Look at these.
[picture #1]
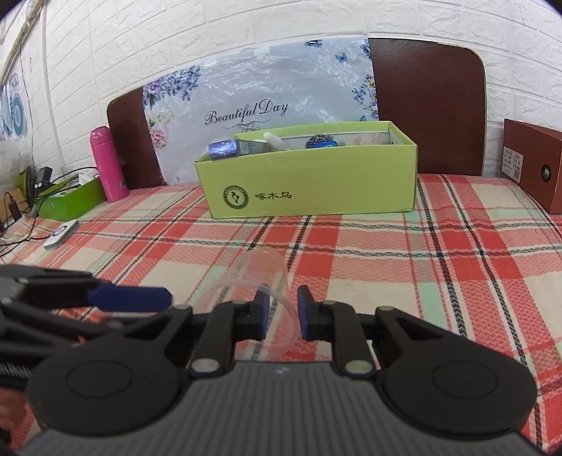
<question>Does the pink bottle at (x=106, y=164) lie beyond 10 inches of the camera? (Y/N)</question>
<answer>Y</answer>
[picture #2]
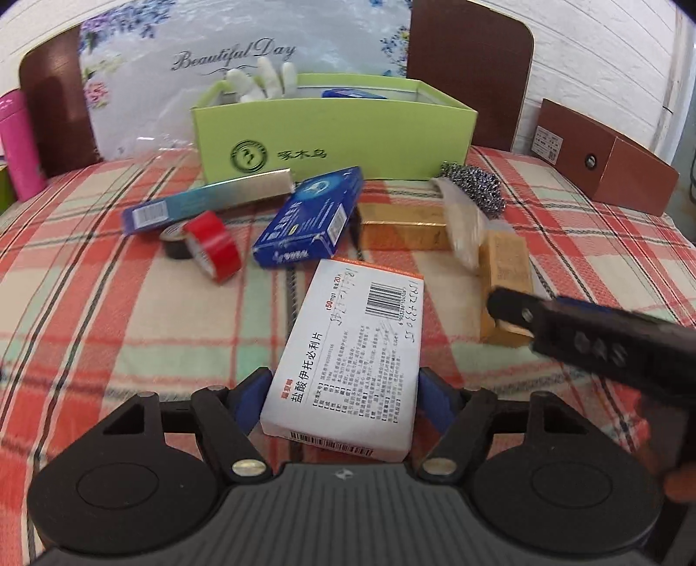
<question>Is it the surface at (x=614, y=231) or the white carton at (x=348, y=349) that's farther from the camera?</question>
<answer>surface at (x=614, y=231)</answer>
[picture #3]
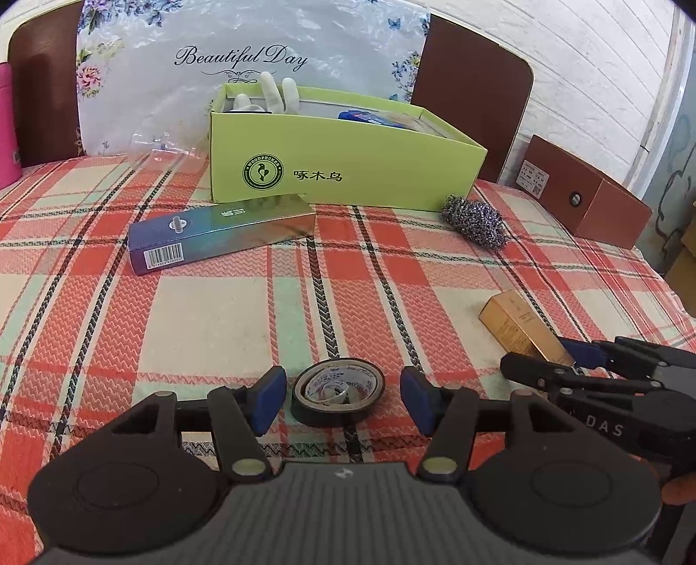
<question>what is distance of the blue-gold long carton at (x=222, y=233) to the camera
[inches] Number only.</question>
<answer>8.4</answer>
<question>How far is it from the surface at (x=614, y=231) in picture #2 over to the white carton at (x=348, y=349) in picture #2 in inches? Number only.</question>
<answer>16.3</answer>
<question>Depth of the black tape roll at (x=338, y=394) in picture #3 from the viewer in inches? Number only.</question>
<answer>6.0</answer>
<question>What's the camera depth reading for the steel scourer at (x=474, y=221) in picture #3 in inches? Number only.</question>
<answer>11.9</answer>
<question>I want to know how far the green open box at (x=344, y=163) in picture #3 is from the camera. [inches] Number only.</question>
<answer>10.9</answer>
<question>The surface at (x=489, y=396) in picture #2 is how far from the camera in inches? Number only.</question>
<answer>3.6</answer>
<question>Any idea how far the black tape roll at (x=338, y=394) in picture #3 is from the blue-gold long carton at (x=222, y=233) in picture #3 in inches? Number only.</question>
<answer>5.4</answer>
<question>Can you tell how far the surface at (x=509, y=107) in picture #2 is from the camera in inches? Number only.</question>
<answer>16.1</answer>
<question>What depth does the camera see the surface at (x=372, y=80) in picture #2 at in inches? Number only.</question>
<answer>14.4</answer>
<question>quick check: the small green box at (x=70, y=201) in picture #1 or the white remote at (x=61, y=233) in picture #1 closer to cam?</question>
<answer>white remote</answer>
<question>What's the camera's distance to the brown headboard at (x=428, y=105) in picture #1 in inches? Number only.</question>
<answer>13.9</answer>
